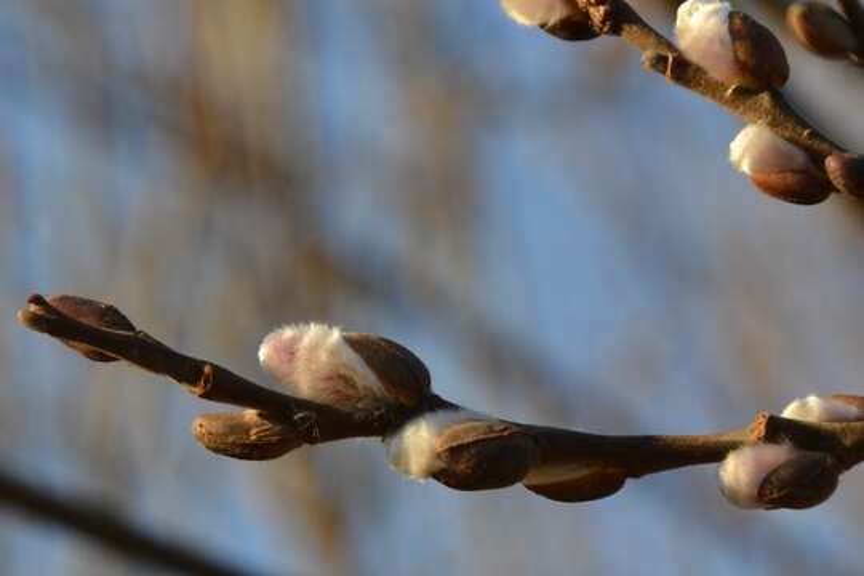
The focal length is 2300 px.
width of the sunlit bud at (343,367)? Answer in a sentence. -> That'd be about 0.6 cm.
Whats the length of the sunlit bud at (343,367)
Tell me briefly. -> Best guess, 1.3 cm.
